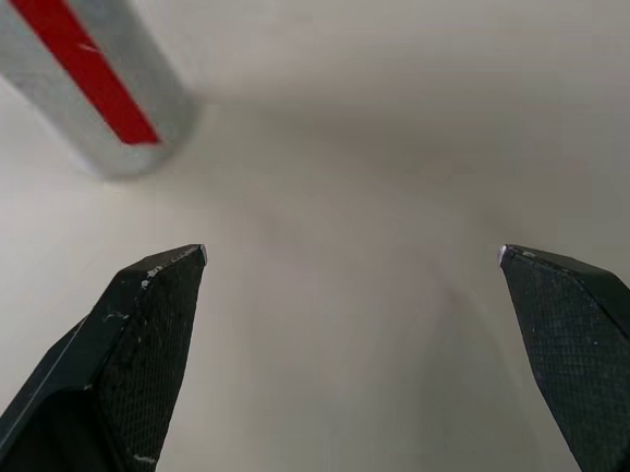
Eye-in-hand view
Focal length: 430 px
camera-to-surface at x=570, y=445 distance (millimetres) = 71
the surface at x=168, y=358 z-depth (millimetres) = 76
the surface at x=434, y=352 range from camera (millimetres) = 106
